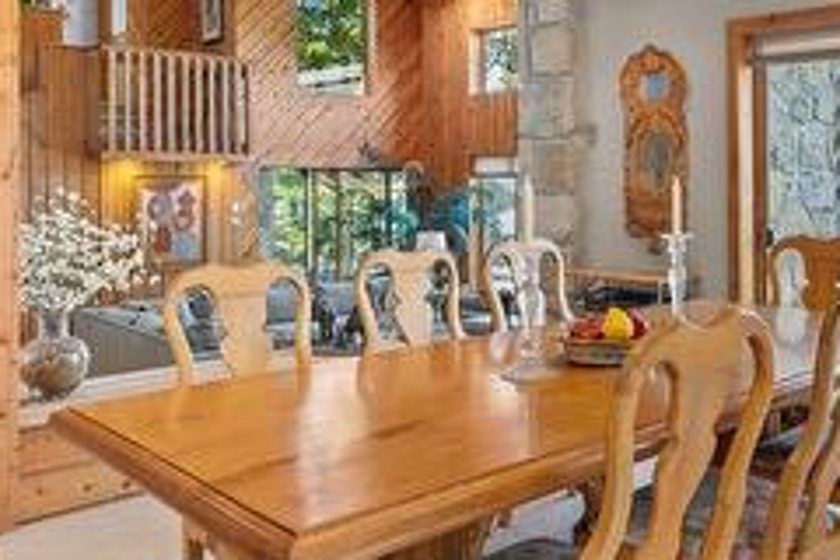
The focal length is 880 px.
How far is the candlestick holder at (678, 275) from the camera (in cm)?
251.0
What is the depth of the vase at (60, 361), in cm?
345.1
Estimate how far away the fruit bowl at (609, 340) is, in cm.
234.6
